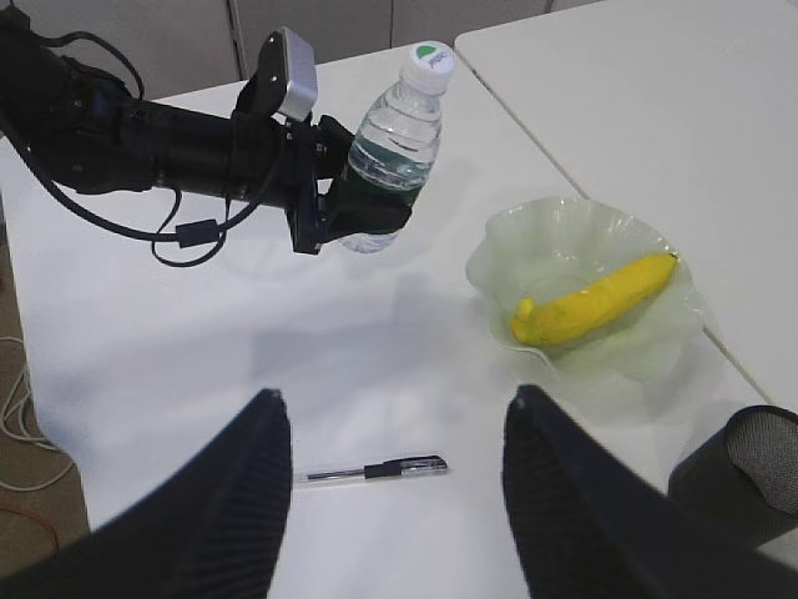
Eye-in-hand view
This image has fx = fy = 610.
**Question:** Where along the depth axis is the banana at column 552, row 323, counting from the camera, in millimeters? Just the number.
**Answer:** 565

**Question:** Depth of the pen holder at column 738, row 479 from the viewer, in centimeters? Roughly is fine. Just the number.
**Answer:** 42

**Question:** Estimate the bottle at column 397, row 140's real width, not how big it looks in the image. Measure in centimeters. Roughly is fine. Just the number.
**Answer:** 5

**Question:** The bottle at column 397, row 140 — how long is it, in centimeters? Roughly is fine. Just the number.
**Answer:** 11

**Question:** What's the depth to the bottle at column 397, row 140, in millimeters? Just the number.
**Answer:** 424

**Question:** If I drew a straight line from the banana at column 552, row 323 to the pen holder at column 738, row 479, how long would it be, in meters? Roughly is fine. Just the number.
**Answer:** 0.19

